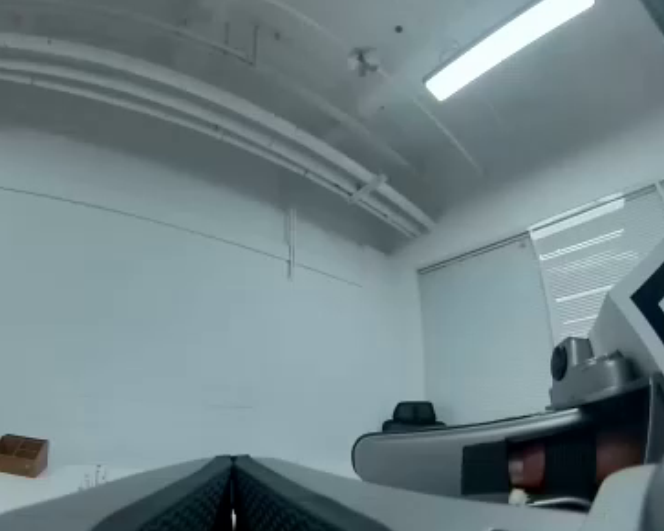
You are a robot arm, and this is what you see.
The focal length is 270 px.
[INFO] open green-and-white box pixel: No open green-and-white box visible
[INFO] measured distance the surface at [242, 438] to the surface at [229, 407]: 21.0 cm
